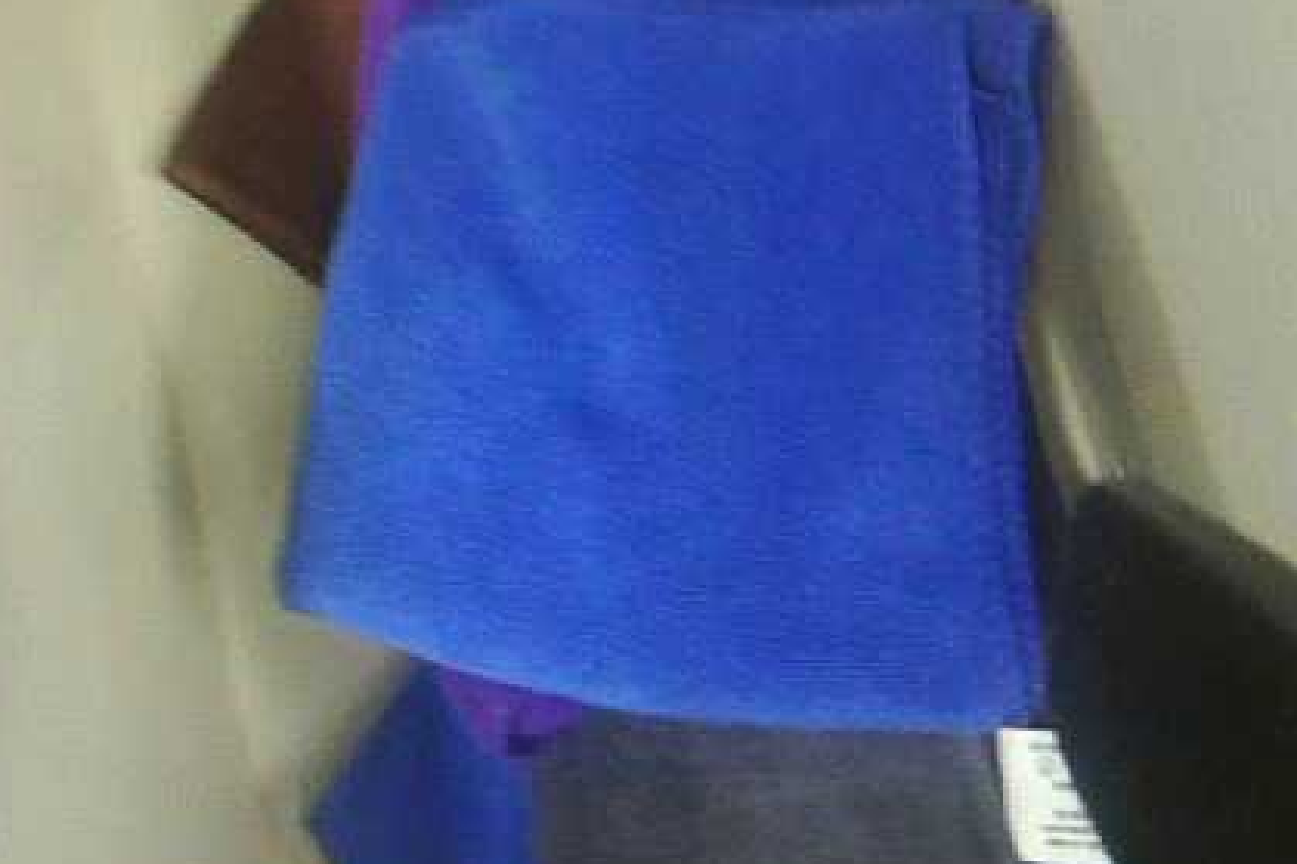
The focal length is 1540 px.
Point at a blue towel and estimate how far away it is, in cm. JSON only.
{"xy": [667, 432], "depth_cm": 30.9}
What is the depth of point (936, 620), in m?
0.29
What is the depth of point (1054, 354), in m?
0.37
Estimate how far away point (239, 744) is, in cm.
39.3
